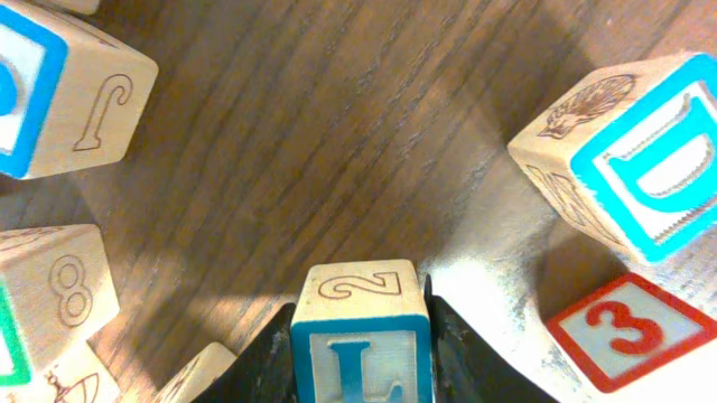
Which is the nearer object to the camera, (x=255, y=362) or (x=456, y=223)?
(x=255, y=362)

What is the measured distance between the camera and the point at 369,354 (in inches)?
3.13

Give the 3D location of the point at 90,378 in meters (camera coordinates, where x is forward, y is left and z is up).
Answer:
(0.110, 0.081, -0.055)

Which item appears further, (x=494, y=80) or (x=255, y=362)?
(x=494, y=80)

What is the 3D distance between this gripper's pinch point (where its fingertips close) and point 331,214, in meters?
0.033

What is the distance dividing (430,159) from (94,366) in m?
0.122

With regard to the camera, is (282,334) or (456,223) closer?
(282,334)

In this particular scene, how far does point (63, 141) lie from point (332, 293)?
0.222 feet

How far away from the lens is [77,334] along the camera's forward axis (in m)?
0.095

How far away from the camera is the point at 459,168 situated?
0.100 metres

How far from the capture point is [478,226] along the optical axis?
103 mm

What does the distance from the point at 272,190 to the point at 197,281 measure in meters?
0.037

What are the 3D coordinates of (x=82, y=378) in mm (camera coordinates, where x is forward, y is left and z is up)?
(108, 82, -54)

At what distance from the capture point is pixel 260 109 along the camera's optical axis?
0.097m

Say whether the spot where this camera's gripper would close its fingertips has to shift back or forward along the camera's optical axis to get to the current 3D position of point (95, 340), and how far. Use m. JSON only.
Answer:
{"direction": "forward", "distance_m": 0.020}

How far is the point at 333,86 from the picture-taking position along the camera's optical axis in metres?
0.096

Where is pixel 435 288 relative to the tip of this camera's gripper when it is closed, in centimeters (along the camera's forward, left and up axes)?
(1.3, -2.4, 0.9)

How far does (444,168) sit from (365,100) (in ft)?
0.093

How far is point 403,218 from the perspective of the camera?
0.339 ft

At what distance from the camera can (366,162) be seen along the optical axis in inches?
3.94

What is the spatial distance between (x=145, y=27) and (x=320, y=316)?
0.086 m

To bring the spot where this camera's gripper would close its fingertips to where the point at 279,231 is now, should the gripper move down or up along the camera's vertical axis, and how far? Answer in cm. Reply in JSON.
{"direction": "up", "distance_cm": 2.6}

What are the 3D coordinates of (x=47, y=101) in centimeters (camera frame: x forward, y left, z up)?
(7.0, 5.9, 1.9)

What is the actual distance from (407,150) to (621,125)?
0.048 meters

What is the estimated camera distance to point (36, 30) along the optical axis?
0.215ft
